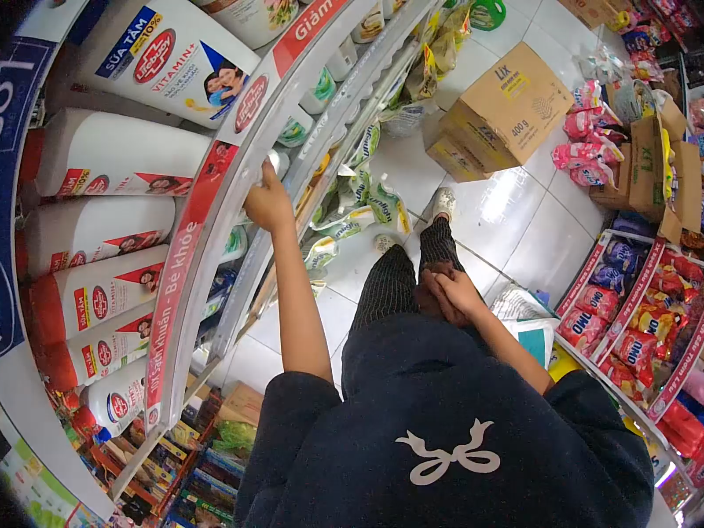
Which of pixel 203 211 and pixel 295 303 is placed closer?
pixel 203 211

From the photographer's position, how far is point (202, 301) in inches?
14.34

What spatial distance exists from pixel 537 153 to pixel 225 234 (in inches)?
57.39

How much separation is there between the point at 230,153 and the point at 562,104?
2.929ft

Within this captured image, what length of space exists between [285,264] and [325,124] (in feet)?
1.111

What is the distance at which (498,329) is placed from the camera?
389 millimetres

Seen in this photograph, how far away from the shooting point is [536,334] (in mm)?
997

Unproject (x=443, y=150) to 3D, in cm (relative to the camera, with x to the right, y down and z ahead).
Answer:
(34.2, -43.0, 92.3)

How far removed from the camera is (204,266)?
32.3cm

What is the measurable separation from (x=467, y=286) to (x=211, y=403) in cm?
157.9

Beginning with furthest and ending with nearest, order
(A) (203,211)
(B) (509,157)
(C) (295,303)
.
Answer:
(B) (509,157) → (C) (295,303) → (A) (203,211)

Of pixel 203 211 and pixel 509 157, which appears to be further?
pixel 509 157

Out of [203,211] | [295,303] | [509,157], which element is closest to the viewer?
[203,211]

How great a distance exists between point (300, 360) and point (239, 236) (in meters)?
0.360

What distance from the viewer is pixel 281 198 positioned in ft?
1.175

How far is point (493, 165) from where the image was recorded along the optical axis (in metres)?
0.737

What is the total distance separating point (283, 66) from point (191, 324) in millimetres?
370

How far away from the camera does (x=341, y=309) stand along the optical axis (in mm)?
1262

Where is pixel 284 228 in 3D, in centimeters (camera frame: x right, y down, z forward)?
(-9.0, -4.7, 35.2)

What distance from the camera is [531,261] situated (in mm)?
1186

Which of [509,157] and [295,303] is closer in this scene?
[295,303]

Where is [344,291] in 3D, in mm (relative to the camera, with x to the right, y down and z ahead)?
(-37, 126, 1268)

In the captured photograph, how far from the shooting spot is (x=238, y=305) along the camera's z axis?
0.636 m
